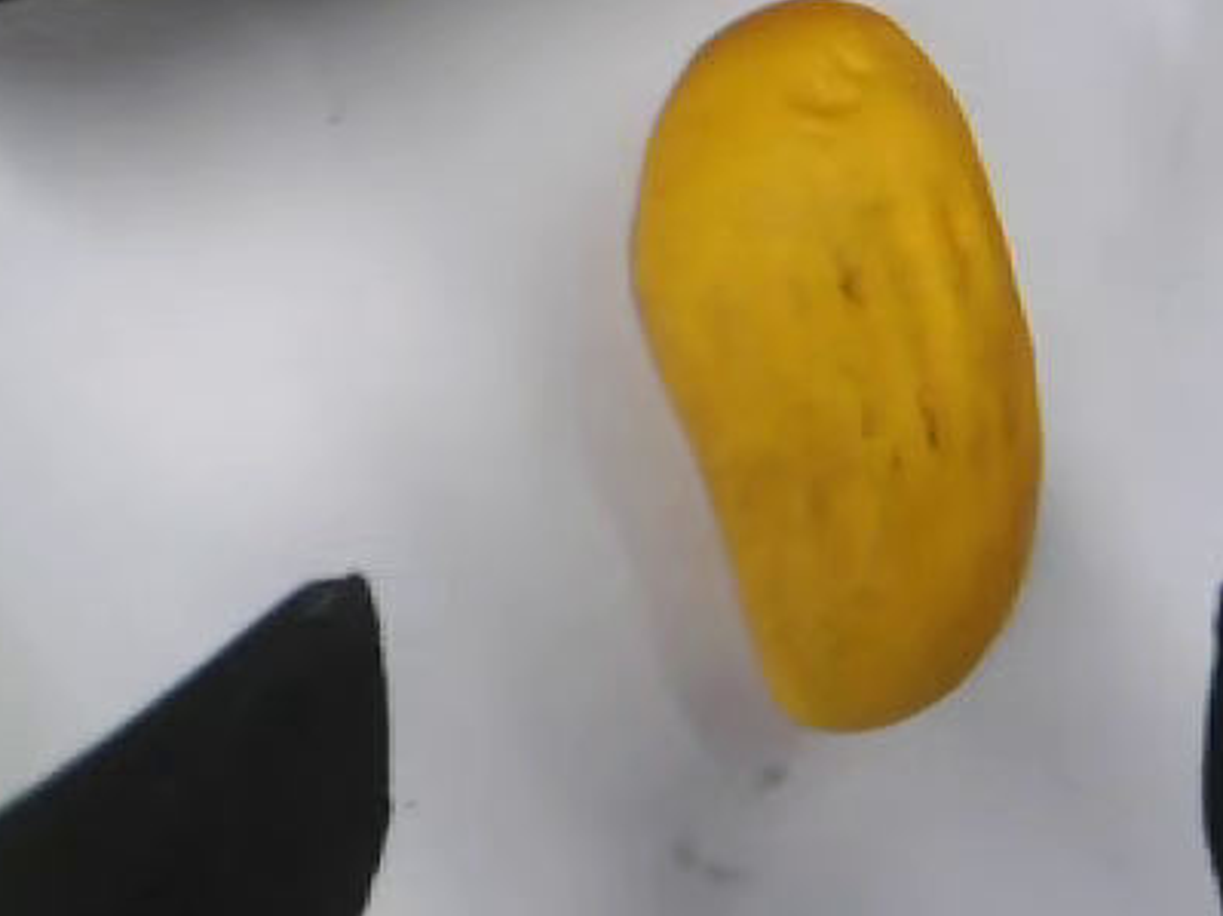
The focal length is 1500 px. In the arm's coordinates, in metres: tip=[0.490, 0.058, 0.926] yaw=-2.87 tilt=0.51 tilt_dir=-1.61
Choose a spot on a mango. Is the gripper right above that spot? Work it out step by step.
Mango: pixel (835, 320)
Spot straight below the gripper: (635, 573)
Gap right in the image ≈ 0.024 m
Gap up in the image ≈ 0.042 m
Image right, in the arm's axes = (cos(yaw), sin(yaw)) = (cos(-2.87), sin(-2.87)) = (-0.963, -0.268)
Image up, in the arm's axes = (-sin(yaw), cos(yaw)) = (0.268, -0.963)
Move = gap right × image right + gap up × image up = 0.024 × (-0.963, -0.268) + 0.042 × (0.268, -0.963) = (-0.012, -0.047) m
Target = tip + move = (0.490, 0.058) + (-0.012, -0.047) = (0.478, 0.011) m
Distance to move = √((-0.012)² + (-0.047)²) = 0.049 m
Lined up (within 0.02 m)? 0.049 ≥ 0.02, so no
